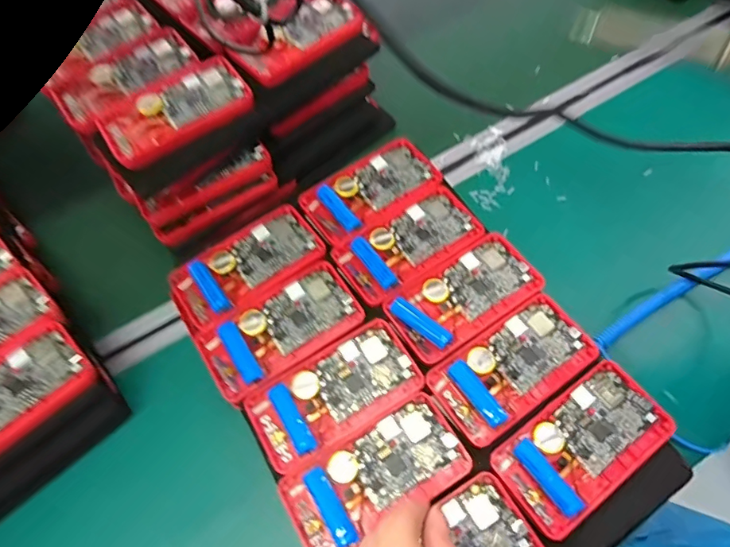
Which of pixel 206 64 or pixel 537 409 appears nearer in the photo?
pixel 537 409

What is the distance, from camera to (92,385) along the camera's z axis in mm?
343

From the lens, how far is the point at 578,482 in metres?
0.311

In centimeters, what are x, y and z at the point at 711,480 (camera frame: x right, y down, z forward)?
(82.1, 49.1, 112.3)

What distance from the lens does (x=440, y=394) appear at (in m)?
0.339

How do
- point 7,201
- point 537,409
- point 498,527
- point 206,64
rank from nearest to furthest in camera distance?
point 498,527, point 537,409, point 206,64, point 7,201

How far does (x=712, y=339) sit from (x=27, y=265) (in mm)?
642

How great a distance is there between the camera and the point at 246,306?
0.375 meters

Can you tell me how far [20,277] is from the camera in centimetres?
38.4

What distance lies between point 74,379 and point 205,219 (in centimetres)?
17.2

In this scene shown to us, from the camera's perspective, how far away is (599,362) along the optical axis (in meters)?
0.349

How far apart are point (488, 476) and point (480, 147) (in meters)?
0.327

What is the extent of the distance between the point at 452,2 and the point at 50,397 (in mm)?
741

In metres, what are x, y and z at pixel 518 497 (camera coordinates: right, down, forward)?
(0.099, 0.145, 0.307)

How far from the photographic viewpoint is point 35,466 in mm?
355

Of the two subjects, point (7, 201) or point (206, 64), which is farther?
point (7, 201)

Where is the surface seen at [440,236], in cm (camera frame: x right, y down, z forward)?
(6.4, -3.1, 40.2)

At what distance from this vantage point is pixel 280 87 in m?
0.422

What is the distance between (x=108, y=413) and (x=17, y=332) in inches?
3.57

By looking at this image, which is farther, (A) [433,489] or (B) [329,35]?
(B) [329,35]

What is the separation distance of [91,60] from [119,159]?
0.423 ft

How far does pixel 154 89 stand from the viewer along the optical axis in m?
0.404

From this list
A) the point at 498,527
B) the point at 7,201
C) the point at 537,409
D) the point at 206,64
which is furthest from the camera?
the point at 7,201
